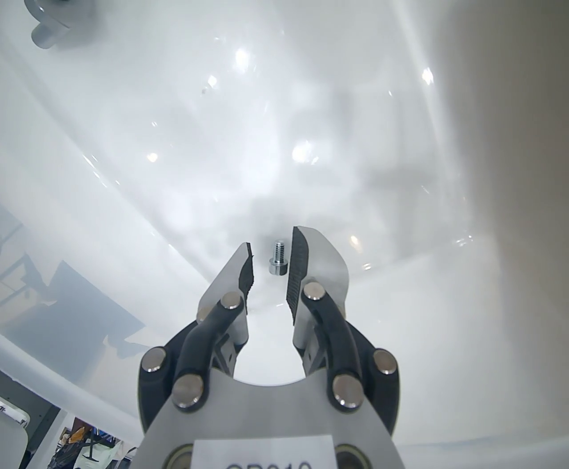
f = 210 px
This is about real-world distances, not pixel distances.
Q1. How far is pixel x=316, y=17 away from pixel x=497, y=387?
A1. 36.6 centimeters

Q2. How far is pixel x=496, y=213 away from pixel x=428, y=188?
A2. 4.8 centimeters

Q3. How far is pixel x=433, y=417 away from pixel x=182, y=337?
A3. 34.5 centimeters

Q4. Which is the more distant of pixel x=182, y=337 and pixel x=433, y=417?
A4. pixel x=433, y=417

Q5. Guess how far pixel x=414, y=151 is from the lens.
A5. 11.9 centimeters

Q6. how far away is pixel x=496, y=213 from the camera in this shot
A6. 12.6 centimeters

Q7. What's farther from the viewpoint: pixel x=428, y=188 or pixel x=316, y=17?
A7. pixel x=428, y=188

